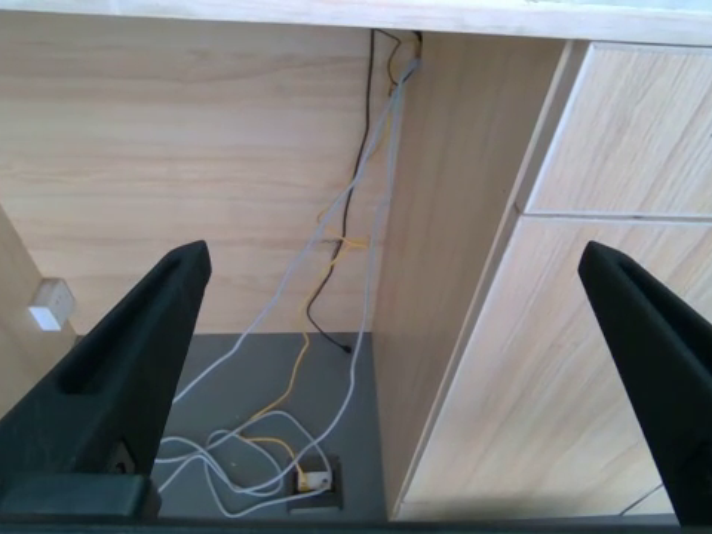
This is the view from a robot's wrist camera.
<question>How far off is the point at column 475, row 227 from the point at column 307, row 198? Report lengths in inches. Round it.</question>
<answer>23 in</answer>
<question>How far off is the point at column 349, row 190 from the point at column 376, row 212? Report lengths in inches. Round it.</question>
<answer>3 in</answer>
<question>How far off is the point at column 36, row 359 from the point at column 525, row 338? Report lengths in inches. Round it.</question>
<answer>41 in</answer>
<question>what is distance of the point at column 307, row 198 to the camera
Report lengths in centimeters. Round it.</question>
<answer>98 cm</answer>
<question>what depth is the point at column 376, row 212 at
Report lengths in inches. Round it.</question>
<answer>40 in</answer>
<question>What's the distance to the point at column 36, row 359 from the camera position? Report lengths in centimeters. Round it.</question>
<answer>108 cm</answer>
